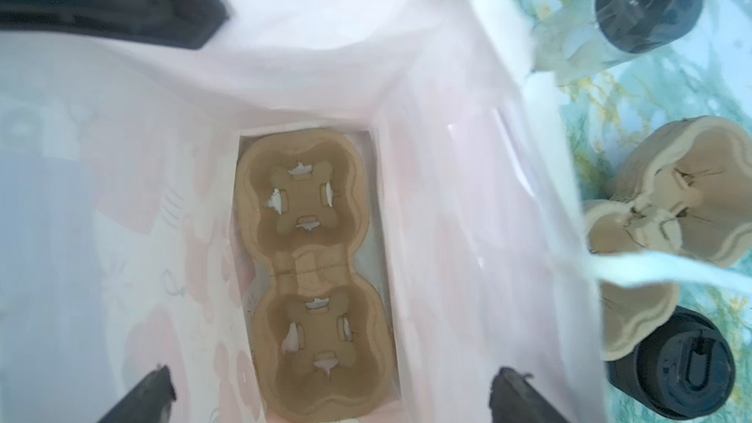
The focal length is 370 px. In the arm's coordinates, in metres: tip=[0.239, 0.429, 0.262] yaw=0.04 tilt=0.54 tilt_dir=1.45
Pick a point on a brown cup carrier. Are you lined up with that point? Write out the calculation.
Brown cup carrier: at (312, 275)
Going straight down, the gripper lands at: (300, 260)
Gap right in the image ≈ 0.010 m
Gap up in the image ≈ -0.011 m
Image right, in the arm's axes = (cos(yaw), sin(yaw)) = (cos(0.04), sin(0.04)) = (0.999, 0.040)
Image up, in the arm's axes = (-sin(yaw), cos(yaw)) = (-0.040, 0.999)
Move = gap right × image right + gap up × image up = 0.010 × (0.999, 0.040) + (-0.011) × (-0.040, 0.999) = (0.010, -0.011) m
Target = tip + move = (0.239, 0.429) + (0.010, -0.011) = (0.249, 0.418) m
Length of the move = √(0.010² + (-0.011)²) = 0.015 m
Lined up (within 0.02 m)? 0.015 < 0.02, so yes
